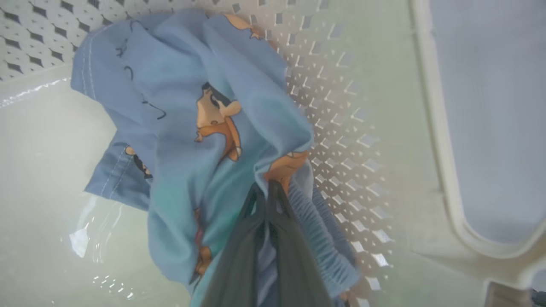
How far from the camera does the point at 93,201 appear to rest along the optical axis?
7.46 inches

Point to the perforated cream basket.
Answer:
(341, 107)

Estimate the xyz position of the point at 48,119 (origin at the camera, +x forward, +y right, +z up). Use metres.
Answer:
(0.167, -0.190, 0.025)

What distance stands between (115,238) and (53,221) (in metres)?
0.056

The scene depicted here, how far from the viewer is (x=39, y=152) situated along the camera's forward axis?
174 millimetres

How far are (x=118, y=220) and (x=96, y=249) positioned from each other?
0.107ft

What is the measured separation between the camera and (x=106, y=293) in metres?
0.182

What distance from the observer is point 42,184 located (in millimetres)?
176

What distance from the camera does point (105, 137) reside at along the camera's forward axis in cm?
19.2

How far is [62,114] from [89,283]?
0.510 ft

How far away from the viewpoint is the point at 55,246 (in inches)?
7.02

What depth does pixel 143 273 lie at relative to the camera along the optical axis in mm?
193

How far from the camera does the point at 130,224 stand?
19.7 centimetres

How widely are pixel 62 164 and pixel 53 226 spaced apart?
0.057 metres

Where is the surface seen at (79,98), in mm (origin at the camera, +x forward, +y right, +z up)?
(168, -162, 42)
